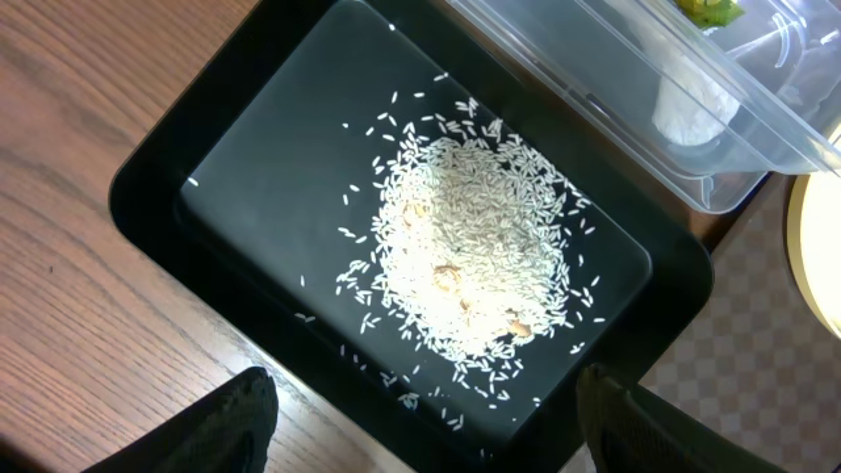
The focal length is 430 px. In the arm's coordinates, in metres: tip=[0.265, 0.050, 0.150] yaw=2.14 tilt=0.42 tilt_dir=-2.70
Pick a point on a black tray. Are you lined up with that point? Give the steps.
Black tray: pixel (238, 231)
Going straight down, the gripper lands at: (406, 284)
Gap right in the image ≈ -0.098 m
Gap up in the image ≈ 0.030 m
Image right, in the arm's axes = (cos(yaw), sin(yaw)) = (cos(2.14), sin(2.14)) = (-0.539, 0.842)
Image up, in the arm's axes = (-sin(yaw), cos(yaw)) = (-0.842, -0.539)
Move = gap right · image right + gap up · image up = -0.098 · (-0.539, 0.842) + 0.030 · (-0.842, -0.539) = (0.028, -0.099) m
Target = tip + move = (0.265, 0.050) + (0.028, -0.099) = (0.293, -0.049) m
Distance to move = √(0.028² + (-0.099)²) = 0.103 m
Lined up (within 0.02 m)? 0.103 ≥ 0.02, so no
